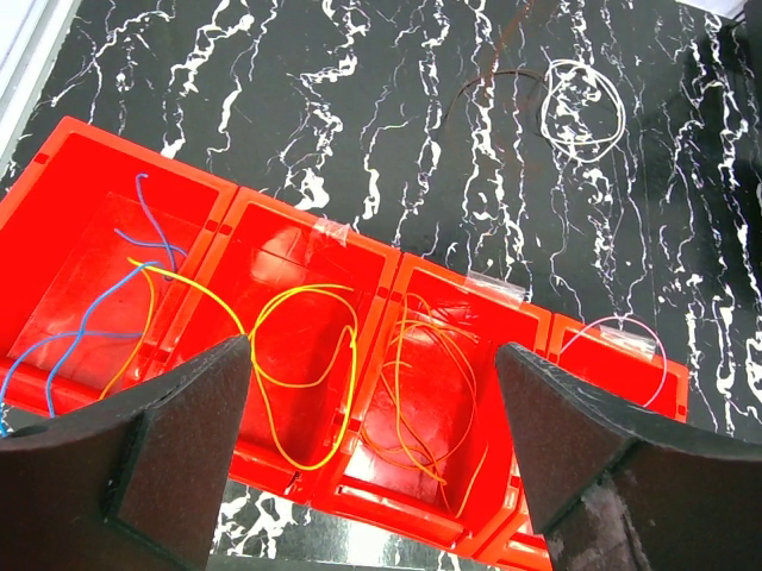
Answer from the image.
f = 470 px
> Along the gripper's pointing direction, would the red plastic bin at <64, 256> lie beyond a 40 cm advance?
no
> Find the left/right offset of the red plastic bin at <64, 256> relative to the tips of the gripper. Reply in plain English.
The side-to-side move that centers the gripper on the red plastic bin at <64, 256> is 23.7 cm to the left.
